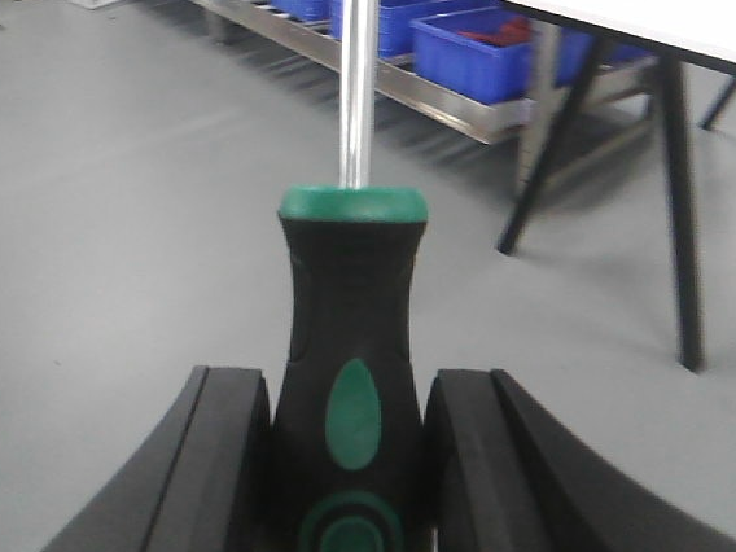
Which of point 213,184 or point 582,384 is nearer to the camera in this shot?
point 582,384

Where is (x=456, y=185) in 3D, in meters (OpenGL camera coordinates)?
(0.286, 0.292, -2.067)

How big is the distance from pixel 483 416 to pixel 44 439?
1.54 metres

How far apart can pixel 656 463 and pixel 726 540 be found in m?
1.36

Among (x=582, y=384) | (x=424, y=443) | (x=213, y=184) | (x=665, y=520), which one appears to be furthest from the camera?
(x=213, y=184)

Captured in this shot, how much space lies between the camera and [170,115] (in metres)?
2.59

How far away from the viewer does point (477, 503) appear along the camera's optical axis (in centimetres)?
8.2

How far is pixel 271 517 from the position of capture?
4.06 inches

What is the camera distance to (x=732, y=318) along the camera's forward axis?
1.56 m

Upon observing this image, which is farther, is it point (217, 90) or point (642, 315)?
point (217, 90)

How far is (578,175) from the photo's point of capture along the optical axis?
6.796 ft

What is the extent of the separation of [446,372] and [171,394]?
148.0cm

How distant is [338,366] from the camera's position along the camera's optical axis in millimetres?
103

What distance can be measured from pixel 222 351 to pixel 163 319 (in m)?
0.22

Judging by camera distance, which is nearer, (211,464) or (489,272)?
(211,464)

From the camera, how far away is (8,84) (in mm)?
2925

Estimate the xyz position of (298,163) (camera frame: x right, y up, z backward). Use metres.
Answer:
(-0.245, 0.396, -2.240)

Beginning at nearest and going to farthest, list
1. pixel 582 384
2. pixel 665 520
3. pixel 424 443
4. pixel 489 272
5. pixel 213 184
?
pixel 665 520
pixel 424 443
pixel 582 384
pixel 489 272
pixel 213 184

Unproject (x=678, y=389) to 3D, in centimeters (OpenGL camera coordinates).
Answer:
(66.3, -24.2, -141.6)

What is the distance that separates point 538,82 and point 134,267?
1.24 m

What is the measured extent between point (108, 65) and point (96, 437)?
88.14 inches

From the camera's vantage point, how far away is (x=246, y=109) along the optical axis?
2.60m

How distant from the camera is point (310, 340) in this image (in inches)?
4.10
